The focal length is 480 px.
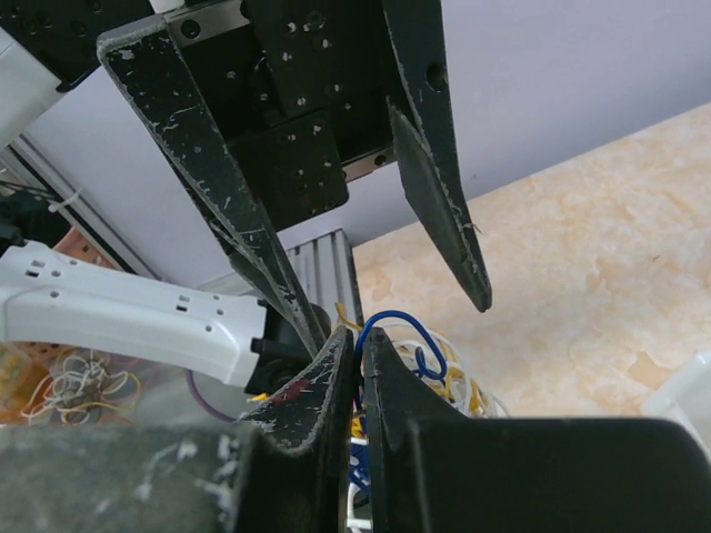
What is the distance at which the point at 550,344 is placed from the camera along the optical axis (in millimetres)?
456

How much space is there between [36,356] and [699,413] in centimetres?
80.0

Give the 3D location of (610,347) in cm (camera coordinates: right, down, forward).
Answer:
(23.4, 7.4, 42.9)

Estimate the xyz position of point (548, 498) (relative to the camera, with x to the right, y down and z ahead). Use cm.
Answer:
(1.2, 1.5, 3.0)

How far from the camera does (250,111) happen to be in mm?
179

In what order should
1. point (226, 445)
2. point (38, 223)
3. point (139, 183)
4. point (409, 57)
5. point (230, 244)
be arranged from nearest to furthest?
point (226, 445), point (409, 57), point (230, 244), point (139, 183), point (38, 223)

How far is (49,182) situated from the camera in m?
0.610

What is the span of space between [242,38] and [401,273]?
46.7 centimetres

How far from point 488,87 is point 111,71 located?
55.5 cm

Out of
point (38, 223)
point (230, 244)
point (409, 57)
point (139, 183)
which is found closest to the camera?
point (409, 57)

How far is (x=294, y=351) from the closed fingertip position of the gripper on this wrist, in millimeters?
253

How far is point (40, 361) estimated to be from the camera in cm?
70.4

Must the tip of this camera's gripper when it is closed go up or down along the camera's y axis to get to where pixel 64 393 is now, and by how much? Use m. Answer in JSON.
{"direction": "down", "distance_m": 0.152}

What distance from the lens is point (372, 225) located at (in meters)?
0.724

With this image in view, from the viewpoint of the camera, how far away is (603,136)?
666mm

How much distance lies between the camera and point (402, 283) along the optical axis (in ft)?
1.961

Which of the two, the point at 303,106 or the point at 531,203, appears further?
the point at 531,203

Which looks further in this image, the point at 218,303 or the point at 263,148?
the point at 218,303

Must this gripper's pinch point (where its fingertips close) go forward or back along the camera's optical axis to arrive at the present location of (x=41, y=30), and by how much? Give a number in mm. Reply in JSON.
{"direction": "forward", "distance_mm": 64}

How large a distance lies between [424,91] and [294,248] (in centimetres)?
59.6

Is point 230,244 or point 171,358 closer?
point 230,244

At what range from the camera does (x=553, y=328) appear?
0.467 meters

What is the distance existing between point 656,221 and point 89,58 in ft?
1.738

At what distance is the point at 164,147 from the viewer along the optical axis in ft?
0.491

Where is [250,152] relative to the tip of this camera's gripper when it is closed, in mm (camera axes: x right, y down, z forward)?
(-42, -65, 35)

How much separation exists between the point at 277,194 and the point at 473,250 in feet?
0.282

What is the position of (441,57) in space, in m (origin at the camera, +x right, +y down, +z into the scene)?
(0.029, -0.070, 0.159)
